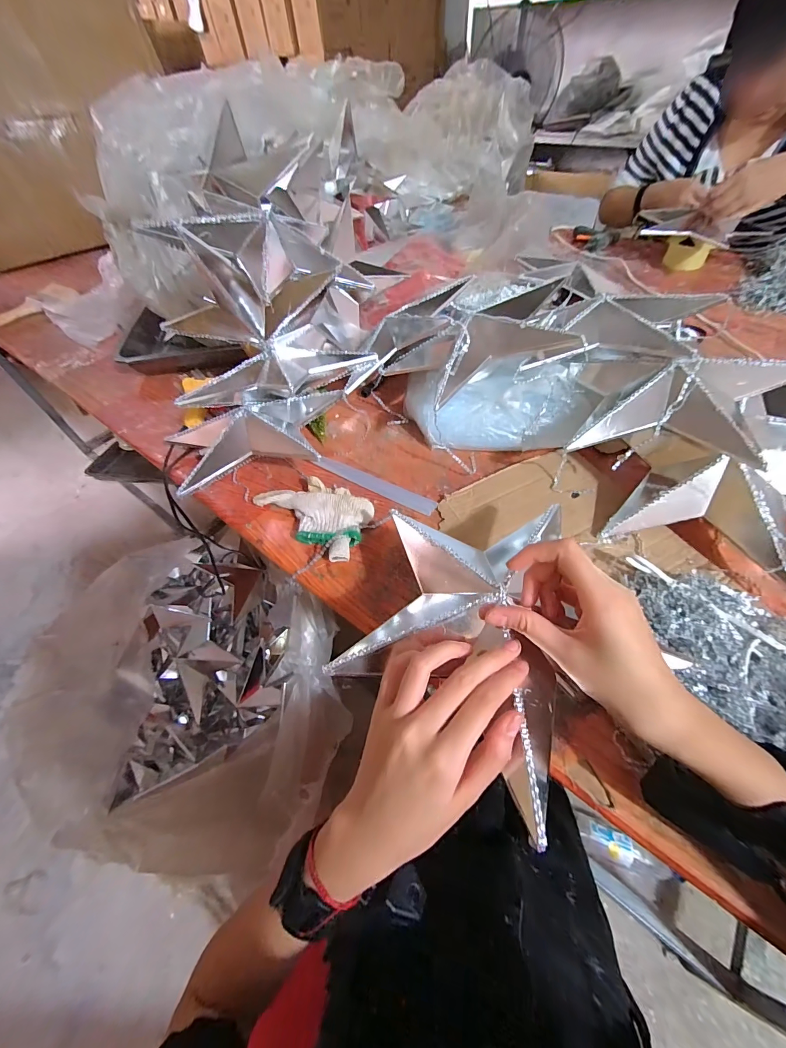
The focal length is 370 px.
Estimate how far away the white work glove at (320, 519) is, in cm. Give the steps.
Endpoints: (253, 499), (349, 558)
Physical span ~ 13.4 cm
Span in pixels = sqrt((349 - 253)**2 + (558 - 499)**2) = 113 px
Distance = focal length * physical span / span in pixels = 370 * 13.4 / 113 = 43.9 cm
